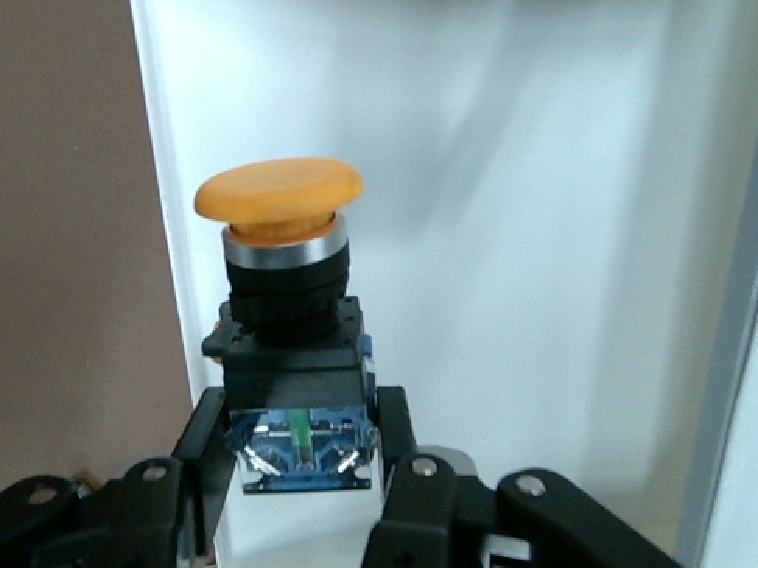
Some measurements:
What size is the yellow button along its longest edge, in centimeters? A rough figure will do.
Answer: 4 centimeters
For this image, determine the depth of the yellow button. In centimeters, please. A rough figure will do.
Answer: 13 centimeters
